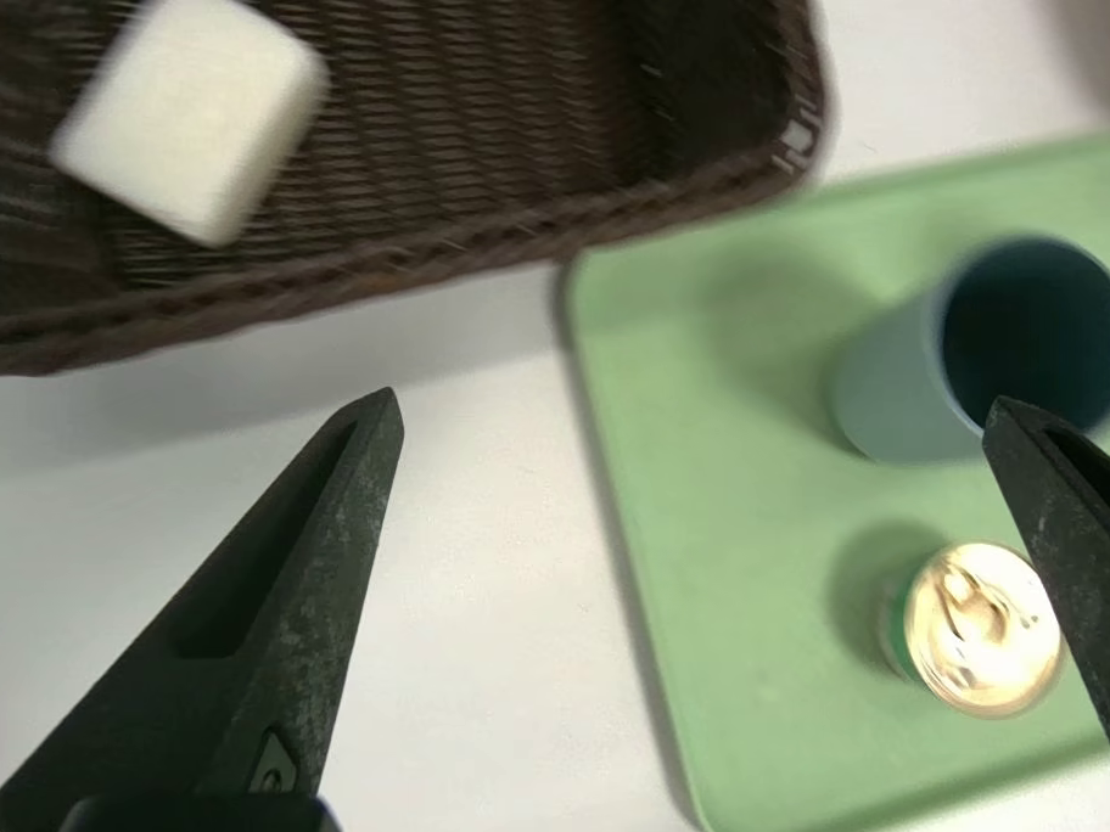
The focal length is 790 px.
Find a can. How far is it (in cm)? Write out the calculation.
Location: (968, 622)
Edge pixels: (923, 562), (1026, 708)
Size in the image = sqrt((1026 - 923)**2 + (708 - 562)**2) = 179 px
Actual size ~ 7.0 cm
Depth = focal length * actual size / size in the image = 790 * 7.0 / 179 = 30.9 cm
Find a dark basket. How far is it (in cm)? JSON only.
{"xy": [541, 125], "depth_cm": 33.8}
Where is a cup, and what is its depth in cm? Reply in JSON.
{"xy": [1016, 332], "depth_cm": 28.5}
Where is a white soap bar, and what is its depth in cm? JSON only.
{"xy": [184, 129], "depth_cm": 27.6}
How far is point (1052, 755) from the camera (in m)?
0.339
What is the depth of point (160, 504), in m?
0.307
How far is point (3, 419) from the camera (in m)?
0.303
